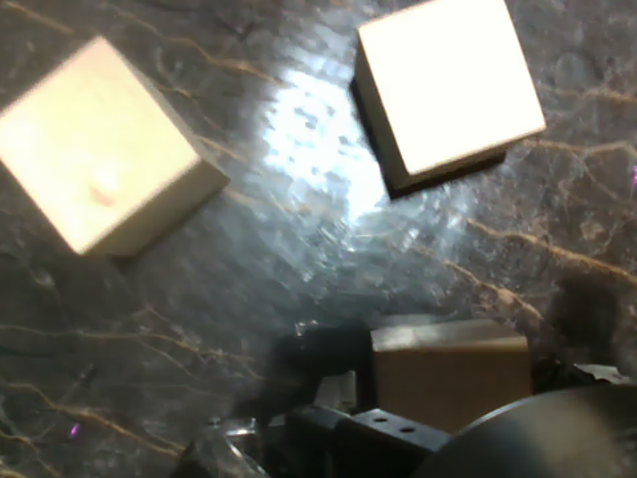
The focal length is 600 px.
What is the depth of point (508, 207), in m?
0.239
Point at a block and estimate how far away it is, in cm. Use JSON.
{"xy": [96, 145], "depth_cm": 18.5}
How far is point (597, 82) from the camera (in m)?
0.242
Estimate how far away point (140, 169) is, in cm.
18.6
